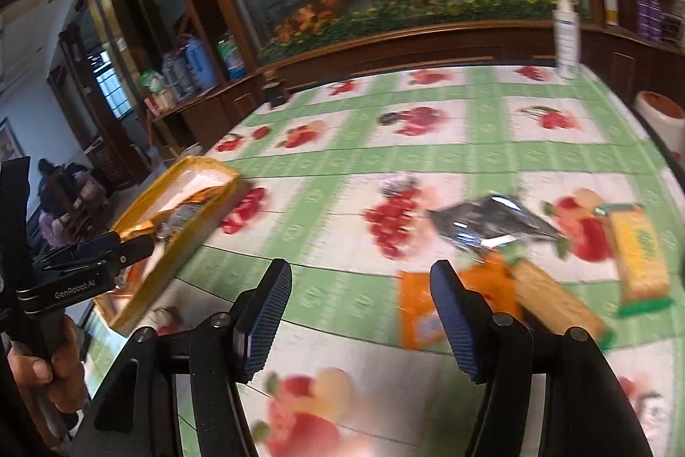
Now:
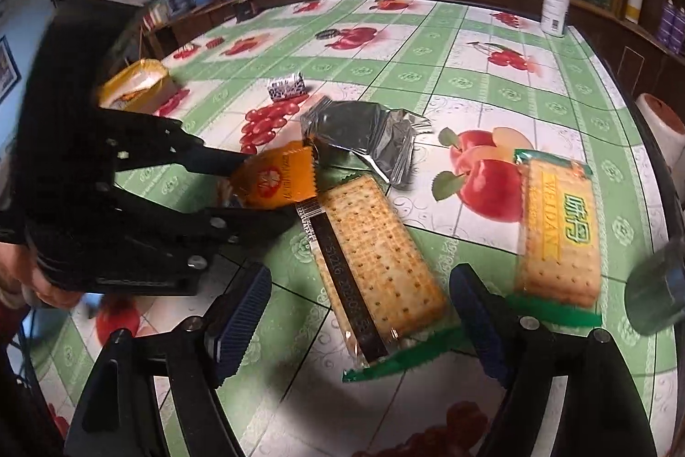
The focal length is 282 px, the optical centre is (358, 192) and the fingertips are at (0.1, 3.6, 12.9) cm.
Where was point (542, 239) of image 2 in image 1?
[632, 265]
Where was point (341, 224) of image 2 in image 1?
[530, 302]
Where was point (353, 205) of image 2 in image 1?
[529, 285]
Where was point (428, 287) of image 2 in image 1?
[591, 319]
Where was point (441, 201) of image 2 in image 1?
[566, 261]
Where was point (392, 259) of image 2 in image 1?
[567, 310]
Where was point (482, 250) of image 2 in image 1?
[599, 285]
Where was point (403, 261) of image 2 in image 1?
[573, 309]
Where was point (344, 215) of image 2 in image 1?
[528, 295]
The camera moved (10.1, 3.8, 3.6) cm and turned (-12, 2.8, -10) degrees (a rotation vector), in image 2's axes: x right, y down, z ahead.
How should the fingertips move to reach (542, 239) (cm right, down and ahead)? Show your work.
Match in image 1: (632, 265)
Lens distortion: too large to triangulate
Depth by eye ≈ 11.7 cm
Right of the camera ≈ 9.1 cm
Down from the camera ≈ 2.3 cm
Offset = (right, down, depth) − fingertips = (9.1, 2.3, 11.7) − (0.1, 3.6, 12.9) = (9.0, -1.3, -1.2) cm
If I closed now, would that point be between the fingertips? no
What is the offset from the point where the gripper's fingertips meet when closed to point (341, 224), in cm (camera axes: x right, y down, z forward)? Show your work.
Match in image 1: (530, 302)
Lens distortion: too large to triangulate
Depth by eye ≈ 13.8 cm
Right of the camera = (x − centre x) × depth / focal length = (341 − 358) × 13.8 / 282 = -0.8 cm
Down from the camera = (y − centre y) × depth / focal length = (224 − 192) × 13.8 / 282 = 1.6 cm
Offset = (right, down, depth) − fingertips = (-0.8, 1.6, 13.8) − (0.1, 3.6, 12.9) = (-0.9, -2.0, 0.9) cm
If I closed now, would that point be between the fingertips? maybe
